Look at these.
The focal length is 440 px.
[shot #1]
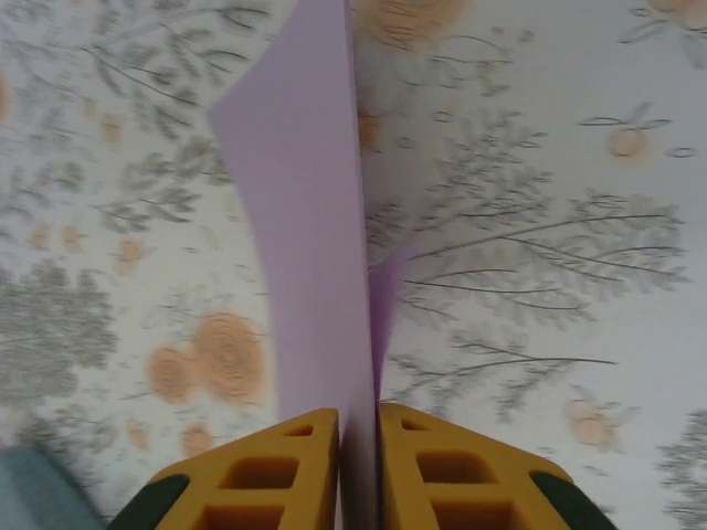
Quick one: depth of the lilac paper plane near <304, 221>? 18.0 cm
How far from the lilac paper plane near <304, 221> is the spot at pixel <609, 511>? 15.2 cm
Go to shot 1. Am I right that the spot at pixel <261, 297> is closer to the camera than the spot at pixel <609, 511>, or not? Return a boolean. false
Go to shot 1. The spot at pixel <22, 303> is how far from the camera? 27.2 cm
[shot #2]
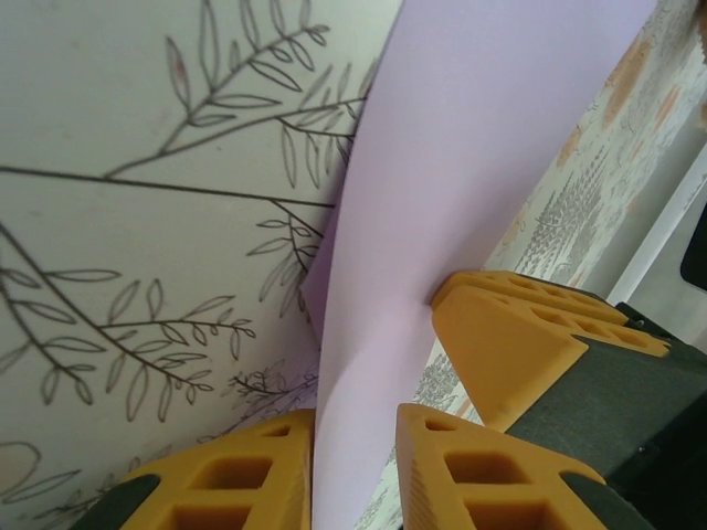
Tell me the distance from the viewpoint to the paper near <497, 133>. 11.4 cm
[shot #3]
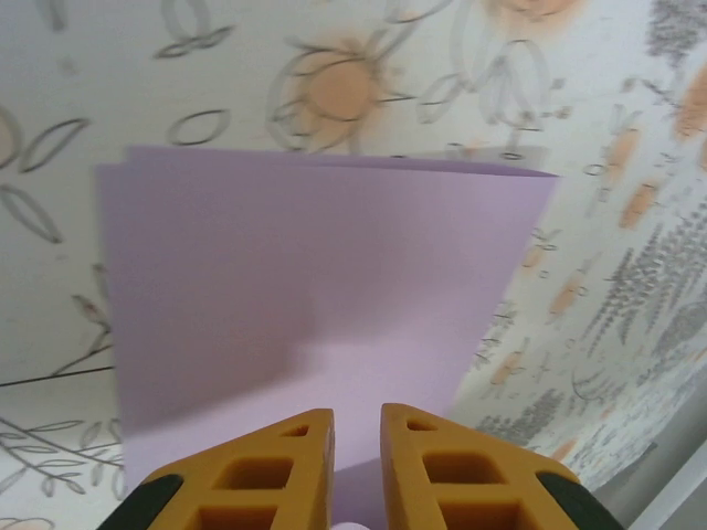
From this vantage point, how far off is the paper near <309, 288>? 9.0 cm
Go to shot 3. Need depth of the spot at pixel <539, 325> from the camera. 16.5 cm
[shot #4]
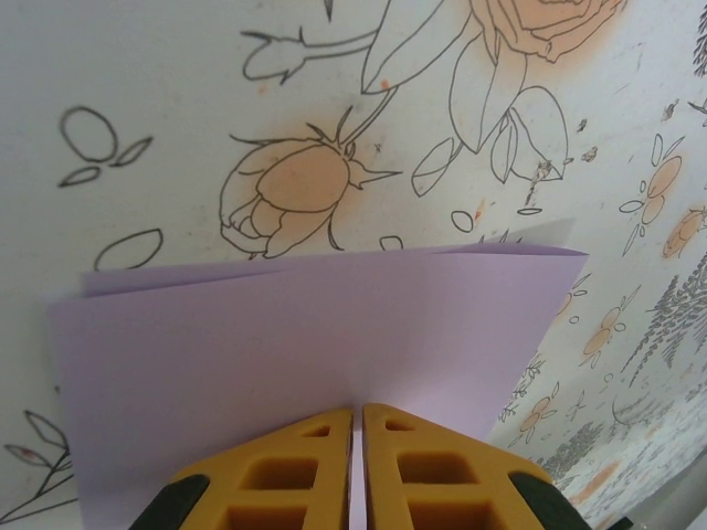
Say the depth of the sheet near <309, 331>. 7.3 cm
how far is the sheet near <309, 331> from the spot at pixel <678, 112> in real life 9.8 cm
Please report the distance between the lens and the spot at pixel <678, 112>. 9.9 cm
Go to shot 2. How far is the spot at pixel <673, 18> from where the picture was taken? 20.5 cm
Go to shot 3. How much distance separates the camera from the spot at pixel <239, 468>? 7.1 cm
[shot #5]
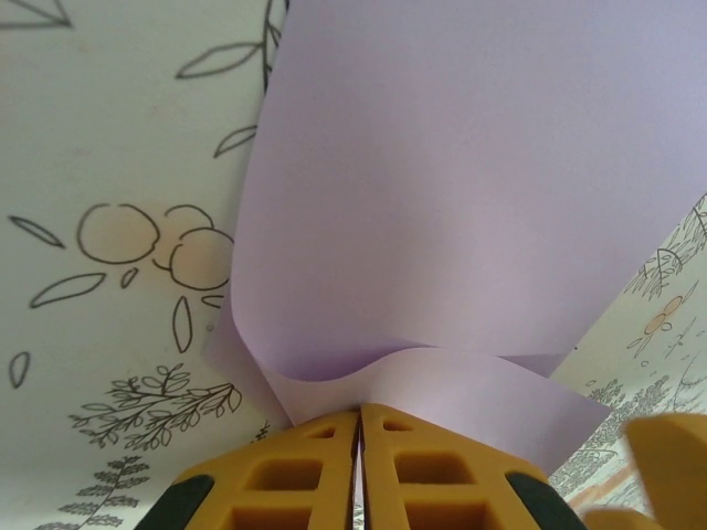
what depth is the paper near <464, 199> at 7.1 cm
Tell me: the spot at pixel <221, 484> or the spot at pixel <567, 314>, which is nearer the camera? the spot at pixel <221, 484>
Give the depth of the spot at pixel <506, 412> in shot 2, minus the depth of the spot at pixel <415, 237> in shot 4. 3.9 cm
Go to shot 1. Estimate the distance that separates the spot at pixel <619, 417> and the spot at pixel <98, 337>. 25.3 cm
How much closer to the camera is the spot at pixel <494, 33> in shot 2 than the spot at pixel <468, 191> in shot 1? 6.3 cm
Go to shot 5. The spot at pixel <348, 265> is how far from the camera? 6.8 cm
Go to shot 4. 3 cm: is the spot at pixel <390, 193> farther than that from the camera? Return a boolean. true
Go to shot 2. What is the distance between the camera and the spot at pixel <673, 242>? 63.4 cm
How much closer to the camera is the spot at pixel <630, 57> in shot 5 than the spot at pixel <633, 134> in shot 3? 5.9 cm
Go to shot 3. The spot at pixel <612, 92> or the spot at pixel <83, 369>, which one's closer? the spot at pixel <83, 369>
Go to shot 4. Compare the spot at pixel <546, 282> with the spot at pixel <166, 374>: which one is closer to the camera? the spot at pixel <166, 374>
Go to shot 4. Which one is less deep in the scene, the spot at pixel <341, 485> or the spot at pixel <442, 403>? the spot at pixel <341, 485>
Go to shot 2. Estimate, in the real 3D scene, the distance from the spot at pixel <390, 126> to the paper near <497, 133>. 4.9 cm
